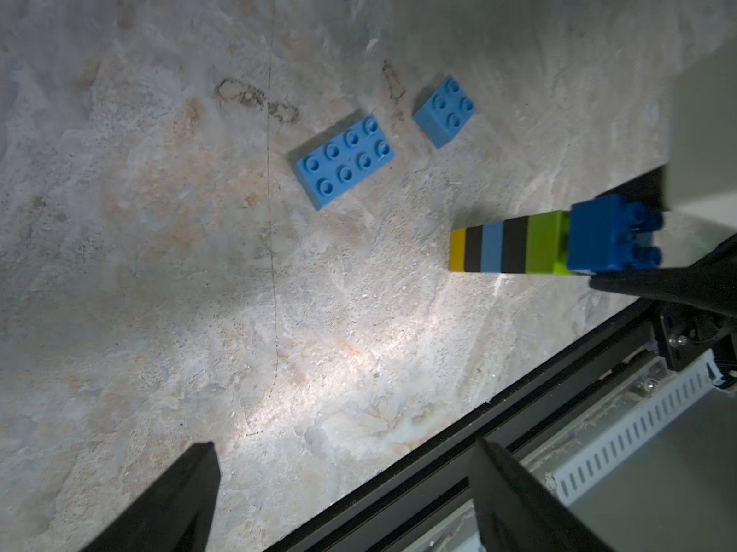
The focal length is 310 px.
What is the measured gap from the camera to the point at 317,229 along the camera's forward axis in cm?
22.2

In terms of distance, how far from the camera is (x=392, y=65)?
23.7cm

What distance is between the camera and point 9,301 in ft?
0.527

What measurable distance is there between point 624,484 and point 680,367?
0.124 metres

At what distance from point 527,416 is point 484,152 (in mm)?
220

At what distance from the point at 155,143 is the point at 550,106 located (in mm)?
315

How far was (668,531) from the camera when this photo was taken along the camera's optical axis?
35.6cm

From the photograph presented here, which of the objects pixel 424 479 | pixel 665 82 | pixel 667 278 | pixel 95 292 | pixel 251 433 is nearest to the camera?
pixel 667 278

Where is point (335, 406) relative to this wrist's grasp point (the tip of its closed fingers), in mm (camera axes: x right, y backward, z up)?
(-18, -135, -40)

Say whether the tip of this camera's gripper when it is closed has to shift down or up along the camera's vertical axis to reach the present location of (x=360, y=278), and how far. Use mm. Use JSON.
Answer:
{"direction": "up", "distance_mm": 50}

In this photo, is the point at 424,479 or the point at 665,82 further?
the point at 665,82

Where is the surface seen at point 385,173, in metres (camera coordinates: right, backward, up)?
(0.011, -0.238, 0.073)

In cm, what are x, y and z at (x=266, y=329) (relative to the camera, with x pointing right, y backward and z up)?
(-7.2, -21.1, -3.5)

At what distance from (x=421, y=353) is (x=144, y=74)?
261 mm

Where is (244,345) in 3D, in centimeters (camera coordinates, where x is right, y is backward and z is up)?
(-8.6, -20.6, -4.5)

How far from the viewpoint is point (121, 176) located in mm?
179

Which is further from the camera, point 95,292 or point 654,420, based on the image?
point 654,420

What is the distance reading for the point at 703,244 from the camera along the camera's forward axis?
0.364m

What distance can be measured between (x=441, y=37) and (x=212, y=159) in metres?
0.197

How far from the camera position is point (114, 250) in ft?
0.584

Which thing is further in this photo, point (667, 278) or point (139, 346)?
point (139, 346)

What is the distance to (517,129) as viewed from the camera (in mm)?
277

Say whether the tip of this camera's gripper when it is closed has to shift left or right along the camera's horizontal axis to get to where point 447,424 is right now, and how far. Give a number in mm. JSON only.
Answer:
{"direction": "right", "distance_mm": 73}

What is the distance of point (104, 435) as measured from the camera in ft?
0.586

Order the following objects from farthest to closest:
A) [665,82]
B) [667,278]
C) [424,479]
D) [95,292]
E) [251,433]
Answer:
[665,82]
[424,479]
[251,433]
[95,292]
[667,278]

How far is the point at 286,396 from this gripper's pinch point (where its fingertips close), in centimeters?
13.6
